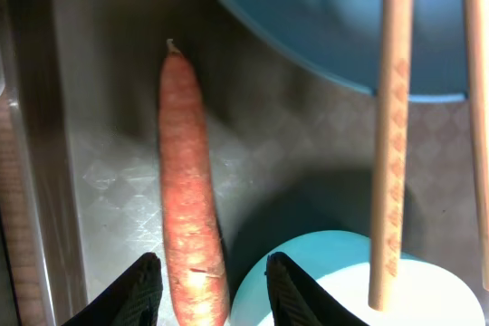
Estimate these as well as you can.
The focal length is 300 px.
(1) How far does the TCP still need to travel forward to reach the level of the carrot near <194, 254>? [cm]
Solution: 2.4 centimetres or so.
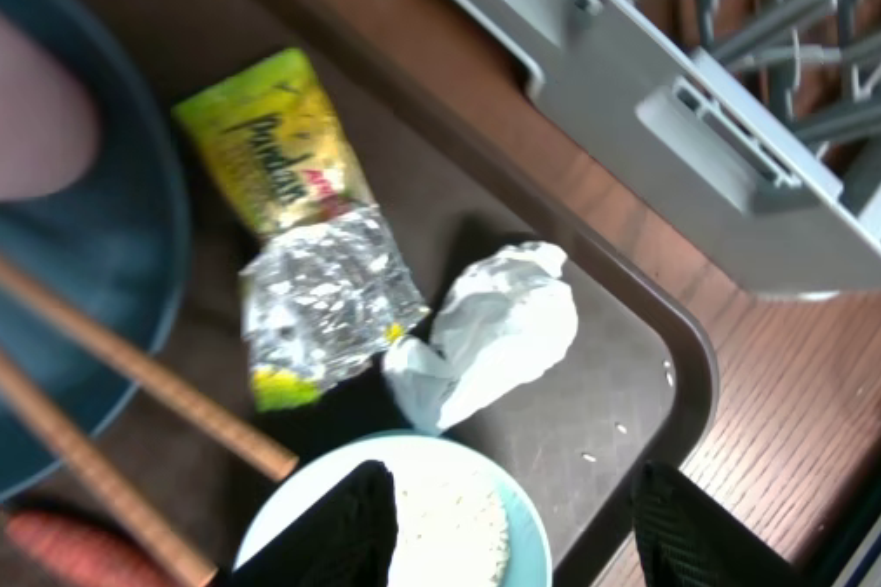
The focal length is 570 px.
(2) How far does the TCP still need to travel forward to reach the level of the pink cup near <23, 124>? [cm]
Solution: 10.2 centimetres or so.
